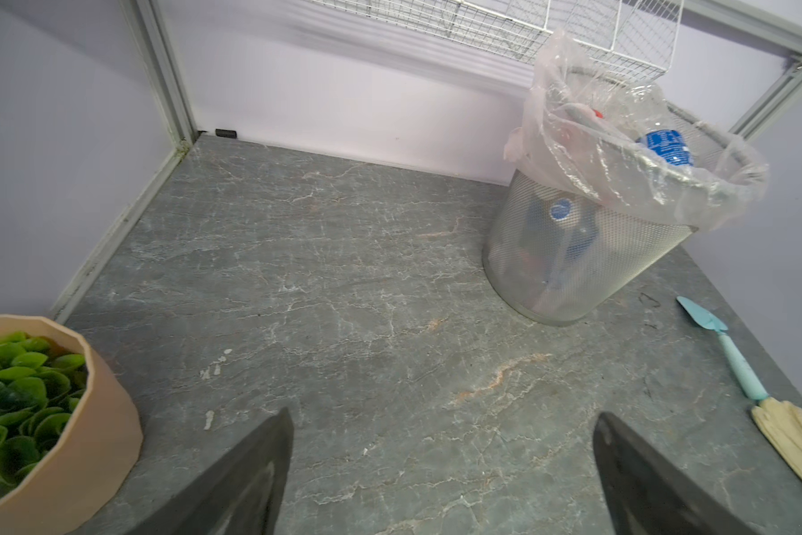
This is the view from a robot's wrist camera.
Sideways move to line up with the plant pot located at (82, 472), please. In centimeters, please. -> Roughly 23.8 cm to the left for the plant pot located at (82, 472).
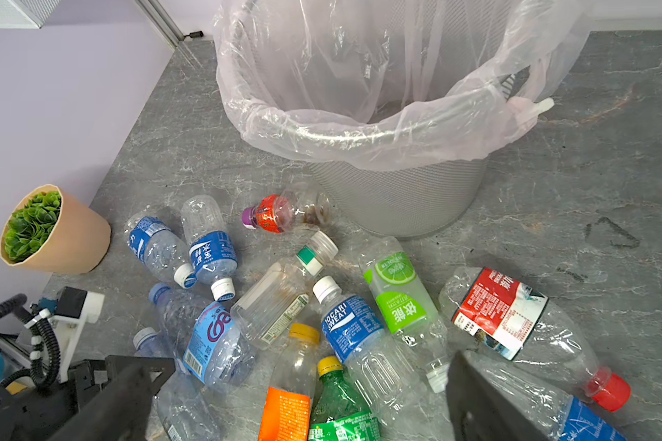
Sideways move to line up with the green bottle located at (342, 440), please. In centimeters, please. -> Roughly 5.0 cm to the right for the green bottle located at (342, 440).
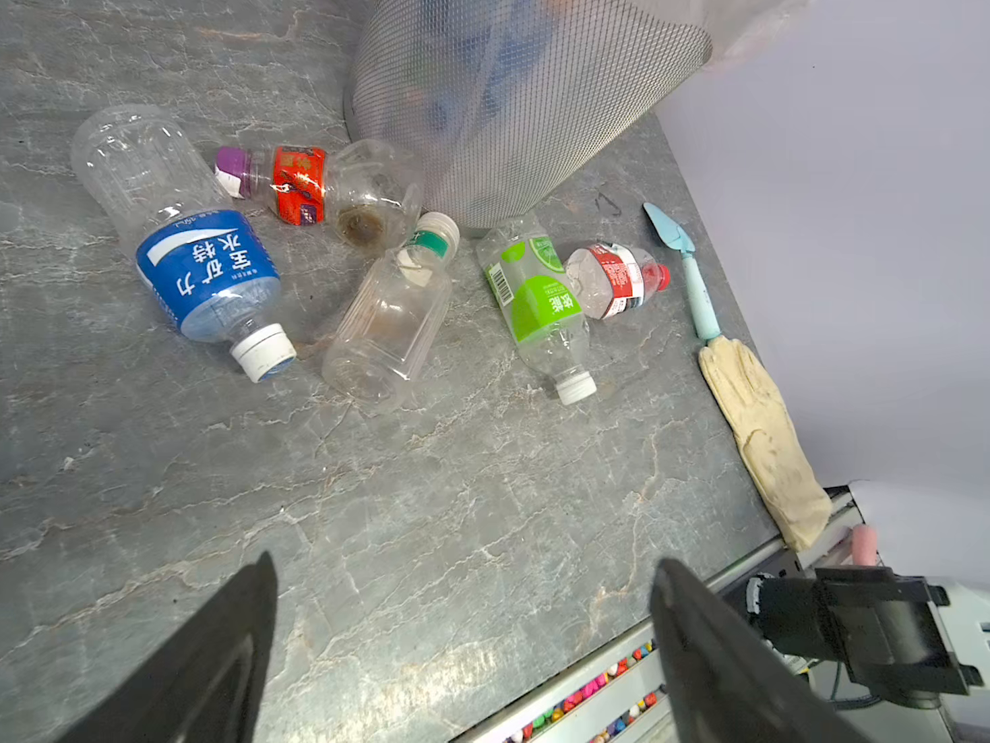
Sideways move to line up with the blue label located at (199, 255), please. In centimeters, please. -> Roughly 13.7 cm to the left for the blue label located at (199, 255).
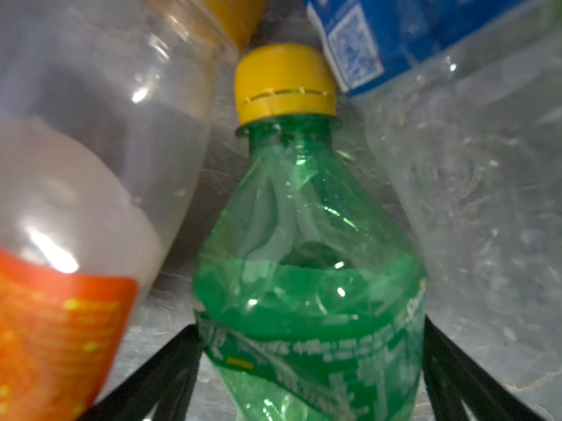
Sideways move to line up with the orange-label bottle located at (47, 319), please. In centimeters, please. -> Roughly 5.5 cm to the left for the orange-label bottle located at (47, 319).
